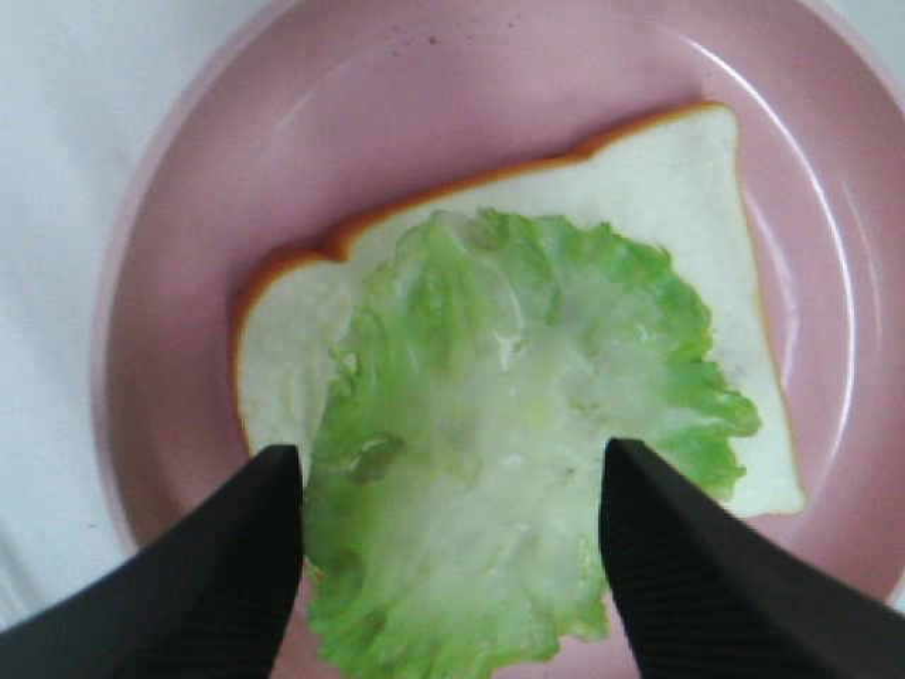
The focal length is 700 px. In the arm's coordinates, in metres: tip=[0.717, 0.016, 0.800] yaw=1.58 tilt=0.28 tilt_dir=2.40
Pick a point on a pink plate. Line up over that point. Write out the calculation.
Pink plate: pixel (341, 106)
Where the gripper would land: (420, 433)
Offset right in the image ≈ -0.015 m
Offset up in the image ≈ 0.070 m
Image right, in the arm's axes = (cos(yaw), sin(yaw)) = (cos(1.58), sin(1.58)) = (-0.009, 1.000)
Image up, in the arm's axes = (-sin(yaw), cos(yaw)) = (-1.000, -0.009)
Move = offset right × image right + offset up × image up = -0.015 × (-0.009, 1.000) + 0.070 × (-1.000, -0.009) = (-0.070, -0.016) m
New position = tip + move = (0.717, 0.016) + (-0.070, -0.016) = (0.647, 0.000) m
Distance to move = √((-0.070)² + (-0.016)²) = 0.072 m
Lined up before the move (within 0.02 m)? 0.072 ≥ 0.02, so no
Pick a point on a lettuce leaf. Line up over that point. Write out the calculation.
Lettuce leaf: pixel (514, 343)
Where the gripper would land: (420, 433)
Offset right in the image ≈ 0.021 m
Offset up in the image ≈ 0.019 m
Image right, in the arm's axes = (cos(yaw), sin(yaw)) = (cos(1.58), sin(1.58)) = (-0.009, 1.000)
Image up, in the arm's axes = (-sin(yaw), cos(yaw)) = (-1.000, -0.009)
Move = offset right × image right + offset up × image up = 0.021 × (-0.009, 1.000) + 0.019 × (-1.000, -0.009) = (-0.019, 0.021) m
New position = tip + move = (0.717, 0.016) + (-0.019, 0.021) = (0.698, 0.037) m
Distance to move = √((-0.019)² + 0.021²) = 0.028 m
Lined up before the move (within 0.02 m)? 0.028 ≥ 0.02, so no
